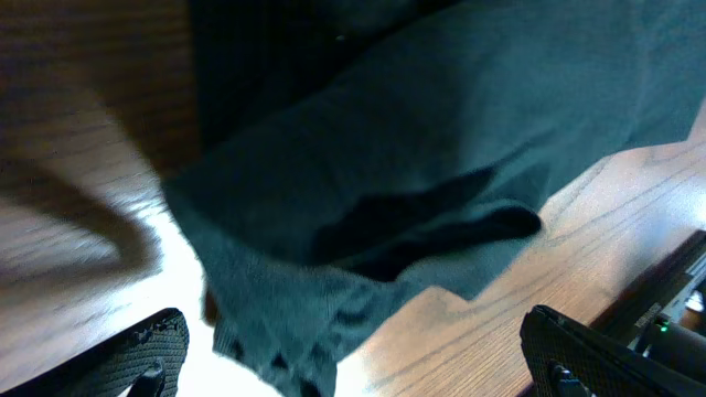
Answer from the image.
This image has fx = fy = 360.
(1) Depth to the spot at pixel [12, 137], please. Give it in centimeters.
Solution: 8.2 centimeters
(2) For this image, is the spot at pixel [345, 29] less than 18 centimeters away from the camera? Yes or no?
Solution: yes
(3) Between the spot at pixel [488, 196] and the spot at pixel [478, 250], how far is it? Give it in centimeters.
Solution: 2.1 centimeters
